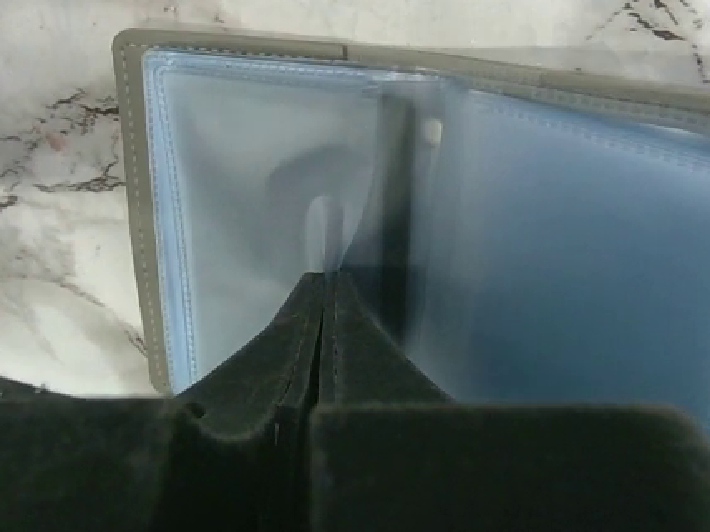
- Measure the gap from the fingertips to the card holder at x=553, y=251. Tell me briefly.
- 5.6 cm.
